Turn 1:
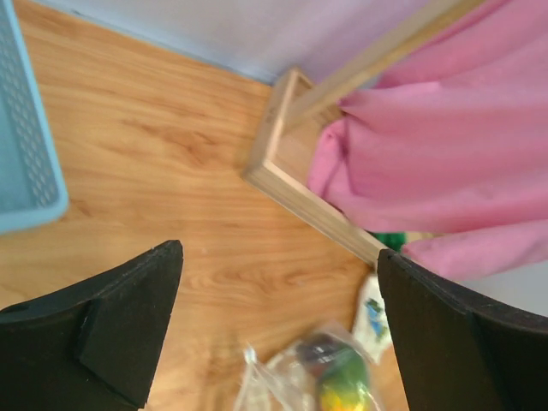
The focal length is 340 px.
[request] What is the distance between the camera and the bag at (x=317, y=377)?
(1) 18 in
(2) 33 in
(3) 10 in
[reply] (1) 18 in
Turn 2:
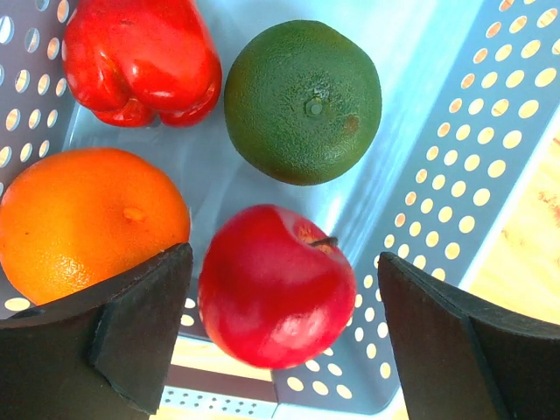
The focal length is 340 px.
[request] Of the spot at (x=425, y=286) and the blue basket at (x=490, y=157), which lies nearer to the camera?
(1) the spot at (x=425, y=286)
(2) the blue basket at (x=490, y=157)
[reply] (1) the spot at (x=425, y=286)
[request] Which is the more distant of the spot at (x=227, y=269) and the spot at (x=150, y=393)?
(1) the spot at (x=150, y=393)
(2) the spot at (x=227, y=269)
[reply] (2) the spot at (x=227, y=269)
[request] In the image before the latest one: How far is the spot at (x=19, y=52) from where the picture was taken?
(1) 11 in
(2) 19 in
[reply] (1) 11 in
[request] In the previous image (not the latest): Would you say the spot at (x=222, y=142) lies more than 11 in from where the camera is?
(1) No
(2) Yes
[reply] (2) Yes
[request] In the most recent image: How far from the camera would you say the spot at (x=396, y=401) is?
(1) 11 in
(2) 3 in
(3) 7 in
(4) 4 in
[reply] (3) 7 in
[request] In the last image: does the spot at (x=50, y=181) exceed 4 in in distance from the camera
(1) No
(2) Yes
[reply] (2) Yes
